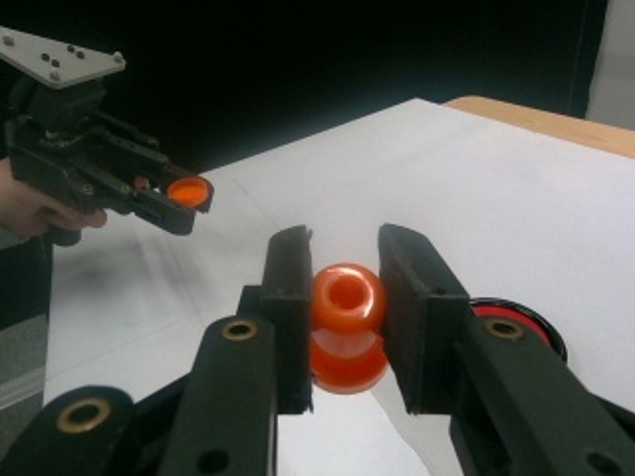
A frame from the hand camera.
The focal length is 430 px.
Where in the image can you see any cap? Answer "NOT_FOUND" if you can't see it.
(187, 189)

